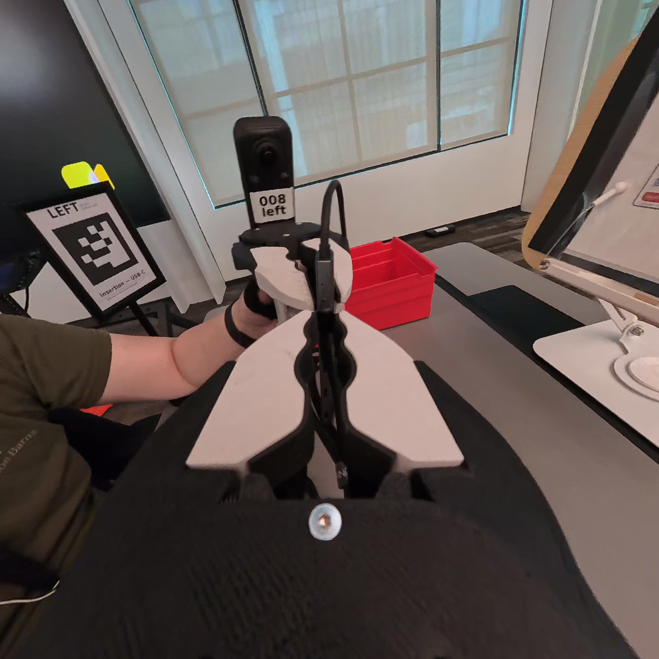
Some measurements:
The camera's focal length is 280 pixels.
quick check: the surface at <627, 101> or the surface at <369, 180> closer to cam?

surface at <627, 101>

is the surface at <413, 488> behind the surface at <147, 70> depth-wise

no

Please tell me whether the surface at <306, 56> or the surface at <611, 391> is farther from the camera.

surface at <306, 56>

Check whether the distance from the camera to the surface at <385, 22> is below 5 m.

yes

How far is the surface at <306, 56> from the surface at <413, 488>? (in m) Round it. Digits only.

3.1

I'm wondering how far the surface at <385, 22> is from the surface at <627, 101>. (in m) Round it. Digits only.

2.9

